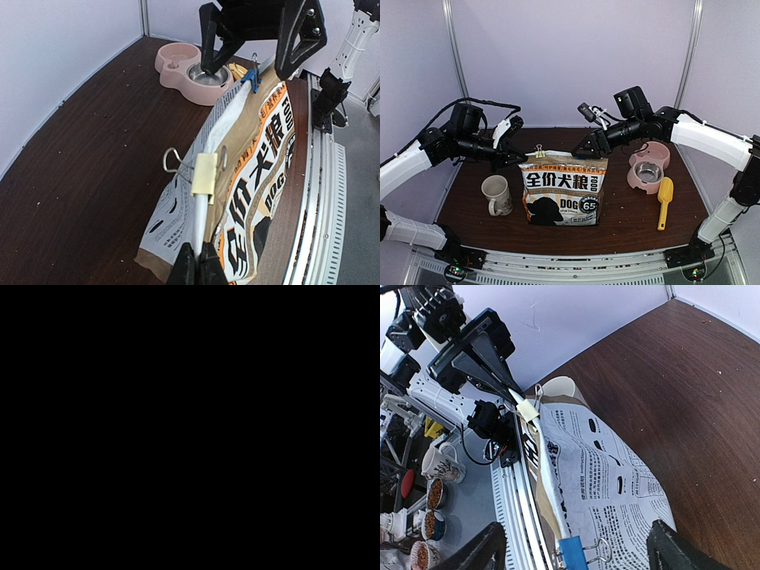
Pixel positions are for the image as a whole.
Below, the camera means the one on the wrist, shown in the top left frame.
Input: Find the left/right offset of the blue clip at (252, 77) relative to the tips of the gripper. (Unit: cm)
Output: 4.8 centimeters right.
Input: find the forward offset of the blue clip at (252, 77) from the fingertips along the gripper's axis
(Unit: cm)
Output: 11.3 centimeters from the fingertips.
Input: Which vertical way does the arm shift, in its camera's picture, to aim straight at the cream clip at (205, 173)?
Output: Looks like up.
